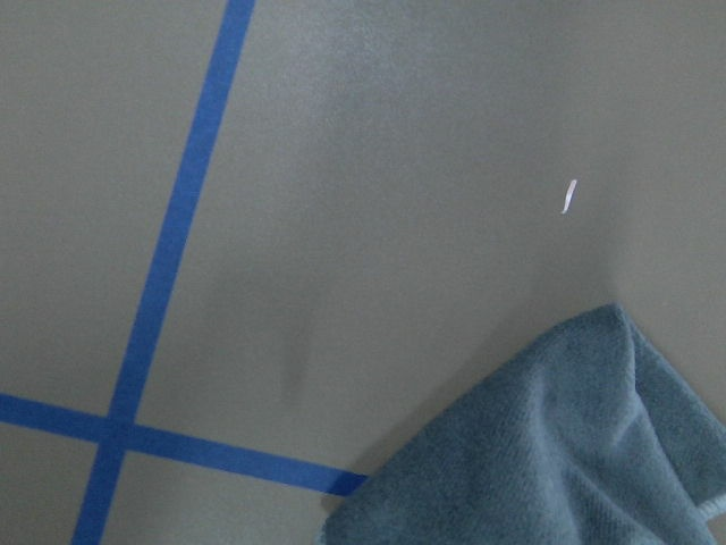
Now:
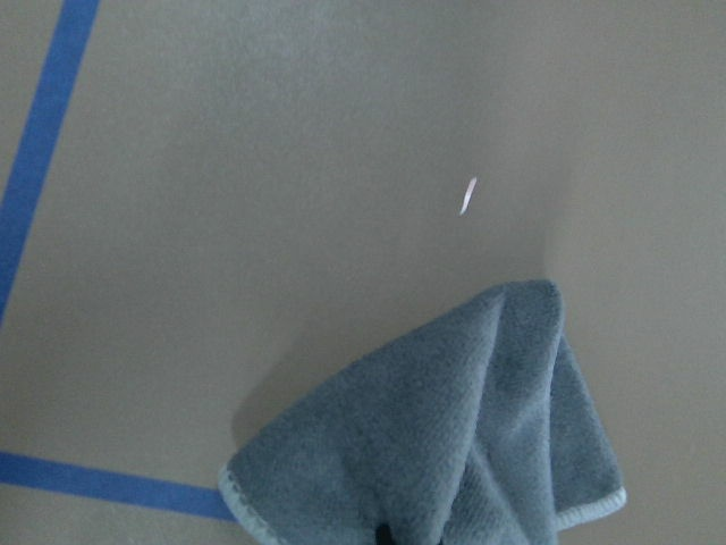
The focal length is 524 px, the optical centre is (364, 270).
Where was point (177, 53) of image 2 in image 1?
out of view
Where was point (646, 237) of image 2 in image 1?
out of view
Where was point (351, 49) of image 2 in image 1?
out of view
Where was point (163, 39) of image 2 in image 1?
out of view
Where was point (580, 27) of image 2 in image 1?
out of view
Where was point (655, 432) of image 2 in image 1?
out of view
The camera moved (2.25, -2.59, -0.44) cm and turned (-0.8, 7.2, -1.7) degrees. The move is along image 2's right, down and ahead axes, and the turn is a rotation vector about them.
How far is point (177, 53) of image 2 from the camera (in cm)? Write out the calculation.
In image 1: out of view, so can't triangulate
Depth ≈ 20.2 cm
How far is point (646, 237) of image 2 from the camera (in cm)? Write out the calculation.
In image 1: out of view, so can't triangulate
Depth ≈ 25.5 cm
